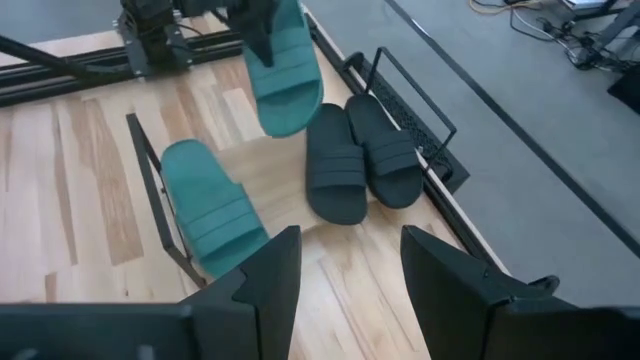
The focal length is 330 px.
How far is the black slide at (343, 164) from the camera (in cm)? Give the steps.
Real size ≈ 9.2 cm
Endpoints: (306, 164), (364, 164)
Size in the image = 364 − 306 = 58 px
Depth = focal length × real size / size in the image = 330 × 9.2 / 58 = 52.3 cm
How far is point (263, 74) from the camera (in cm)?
44.0
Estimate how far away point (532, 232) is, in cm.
157.0
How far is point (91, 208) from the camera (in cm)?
53.6
